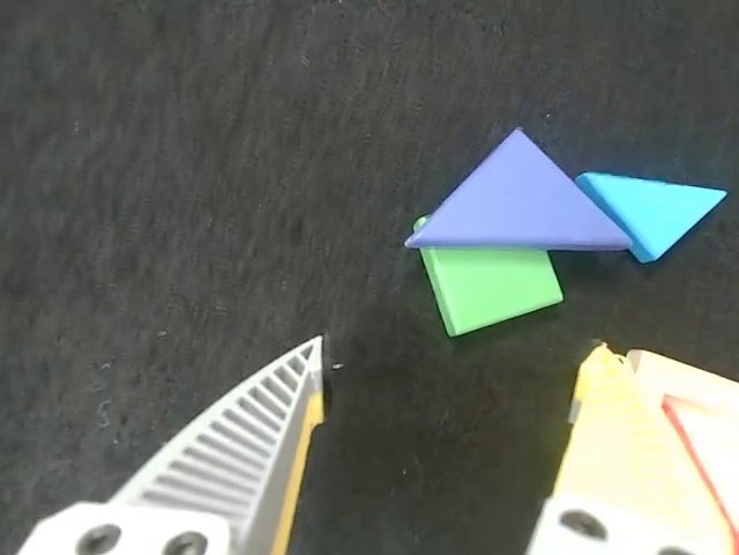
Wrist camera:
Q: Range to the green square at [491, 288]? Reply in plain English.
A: I'd estimate 15.0cm.
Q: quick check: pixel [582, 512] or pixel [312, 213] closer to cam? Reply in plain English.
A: Pixel [582, 512].
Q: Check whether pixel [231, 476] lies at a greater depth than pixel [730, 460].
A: No
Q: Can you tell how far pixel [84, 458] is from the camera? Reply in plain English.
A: The depth is 14.2cm.
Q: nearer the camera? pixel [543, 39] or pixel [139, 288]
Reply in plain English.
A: Pixel [139, 288], I think.
